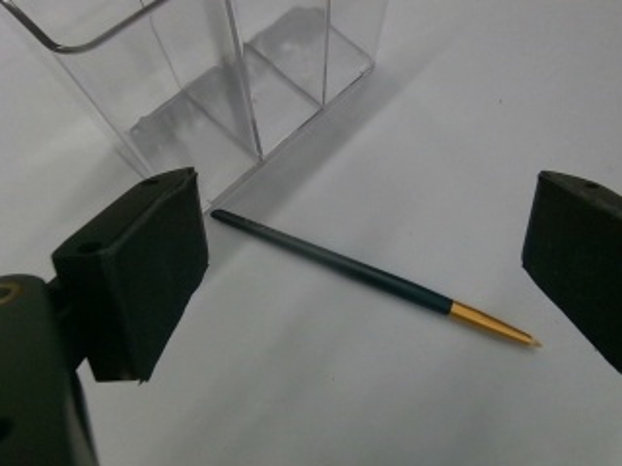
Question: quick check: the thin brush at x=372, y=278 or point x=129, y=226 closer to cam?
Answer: point x=129, y=226

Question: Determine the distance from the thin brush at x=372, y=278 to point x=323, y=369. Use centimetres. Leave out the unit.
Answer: 4.2

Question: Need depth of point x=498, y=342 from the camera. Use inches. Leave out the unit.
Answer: 6.7

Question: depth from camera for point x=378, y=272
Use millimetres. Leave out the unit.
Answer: 176

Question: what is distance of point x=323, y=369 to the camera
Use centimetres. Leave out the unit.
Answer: 16.8

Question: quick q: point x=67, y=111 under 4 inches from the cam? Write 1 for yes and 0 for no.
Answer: 0

